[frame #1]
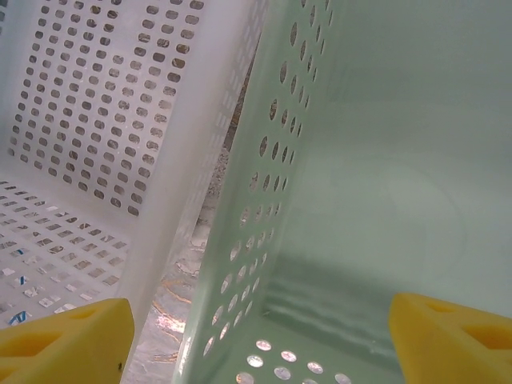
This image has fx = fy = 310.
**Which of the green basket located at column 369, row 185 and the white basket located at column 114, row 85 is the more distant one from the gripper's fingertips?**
The white basket.

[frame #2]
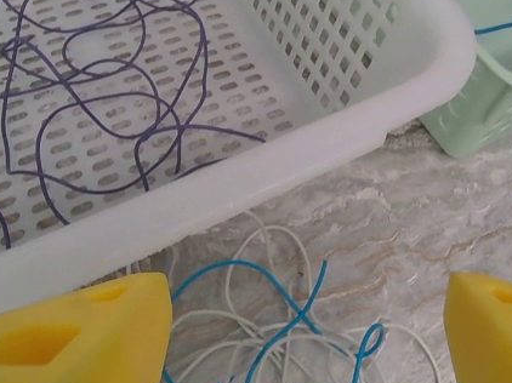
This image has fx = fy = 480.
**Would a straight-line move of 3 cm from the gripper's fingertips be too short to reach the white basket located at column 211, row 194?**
Yes.

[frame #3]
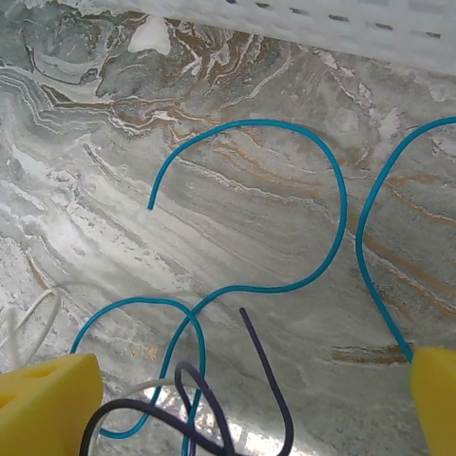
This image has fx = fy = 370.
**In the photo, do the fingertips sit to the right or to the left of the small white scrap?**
Right.

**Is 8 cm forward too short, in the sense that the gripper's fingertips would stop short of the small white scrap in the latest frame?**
Yes.

